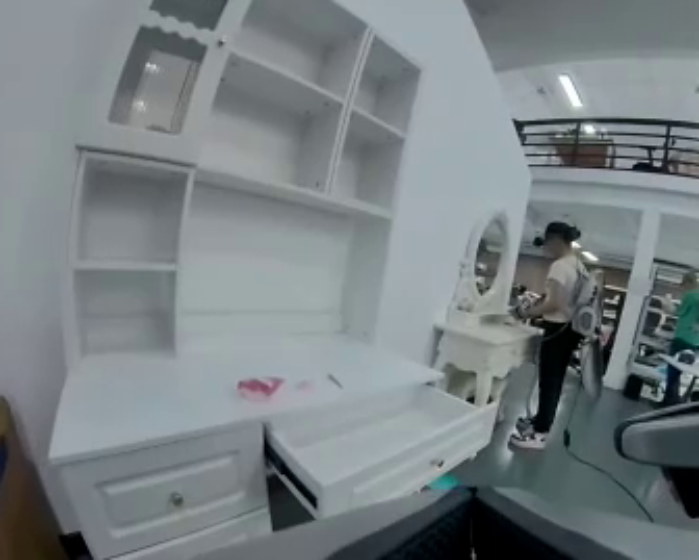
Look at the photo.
Please tell me the depth of point 620,198 as seen from the camera. Use m. Return JSON.
Answer:
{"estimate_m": 3.15}
1.8m — is the drawer at 379,436 closer than that to the camera? Return JSON.
Answer:
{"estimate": true}
please estimate depth for point 206,379
Use m. Return JSON.
Answer:
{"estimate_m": 0.79}
What's the camera depth reading for point 406,292? Use m. Return JSON.
Answer:
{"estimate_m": 1.72}
Of point 298,313 and point 423,298, which lies nearer to the camera? Return JSON.
Answer:
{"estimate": "point 298,313"}
What's the as-the-crow-flies distance from the drawer at 379,436 to point 406,292? Use m. Return JSON.
Answer:
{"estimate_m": 1.00}
Distance from camera to point 375,215: does it exceed 0.8m? Return JSON.
Answer:
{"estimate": true}
depth of point 618,192
Use m. Return JSON.
Answer:
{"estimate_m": 3.19}
